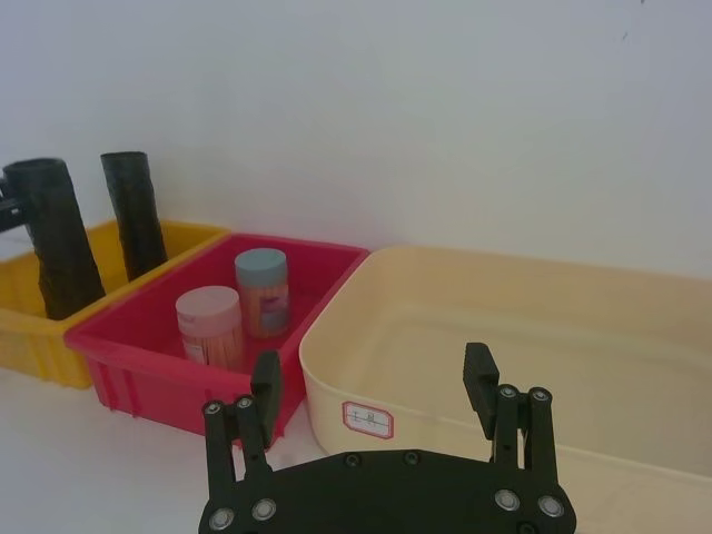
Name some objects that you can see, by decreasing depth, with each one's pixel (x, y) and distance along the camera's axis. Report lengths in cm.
1. black cylinder: [127, 175]; 45.5 cm
2. beige plastic bin: [624, 357]; 40.6 cm
3. black cylinder: [69, 279]; 40.5 cm
4. yellow plastic bin: [31, 343]; 35.8 cm
5. pink lid jar: [209, 317]; 33.2 cm
6. red plastic bin: [131, 348]; 31.2 cm

